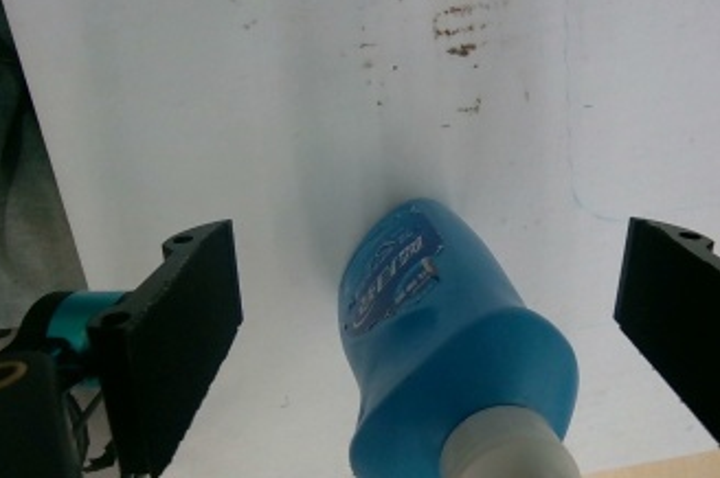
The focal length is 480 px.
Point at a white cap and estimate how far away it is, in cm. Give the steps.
Location: (501, 444)
Edge pixels: (446, 441), (560, 441)
Apparent size = 560 − 446 = 114 px
Real size ≈ 2.8 cm
Depth = focal length × real size / apparent size = 480 × 2.8 / 114 = 11.8 cm
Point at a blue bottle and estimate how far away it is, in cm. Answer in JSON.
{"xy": [464, 362], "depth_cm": 13.4}
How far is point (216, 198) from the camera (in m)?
0.28
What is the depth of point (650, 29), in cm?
28.4
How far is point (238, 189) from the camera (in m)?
0.28
